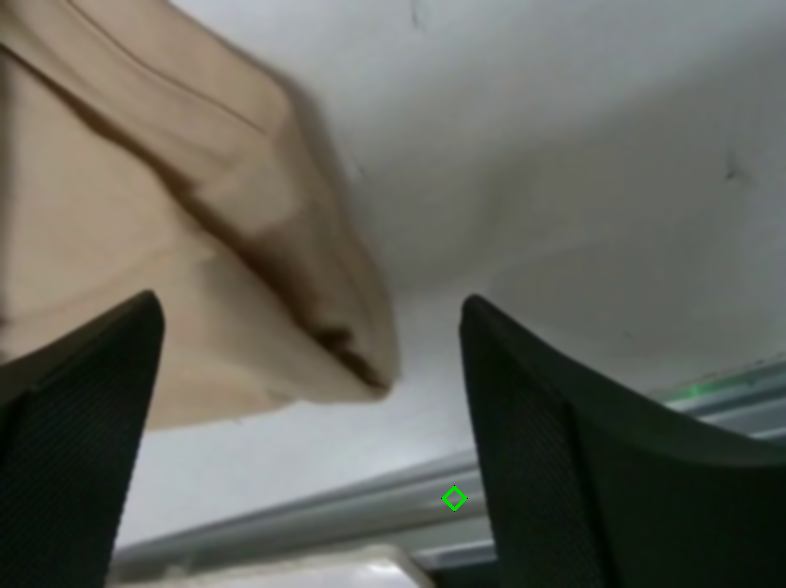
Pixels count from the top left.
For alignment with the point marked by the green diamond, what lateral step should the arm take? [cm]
right 4.3
